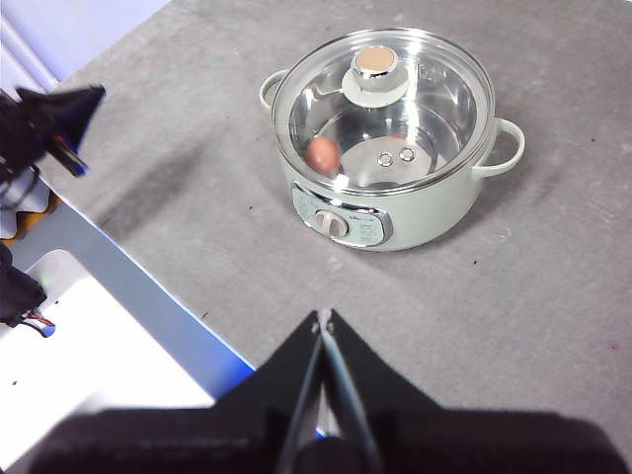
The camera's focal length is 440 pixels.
How much distance separates the camera from the lid @ (434,74)?
=> Somewhere near 51.8 cm.
how wide the pot @ (395,213) is?
=> My estimate is 24.7 cm.
Length of the straight line joining the pot @ (395,213) and the lid @ (434,74)?
=> Close to 18.7 cm.
closest to cam between the pot @ (395,213) and the brown egg @ (323,154)?
=> The pot, by the look of it.
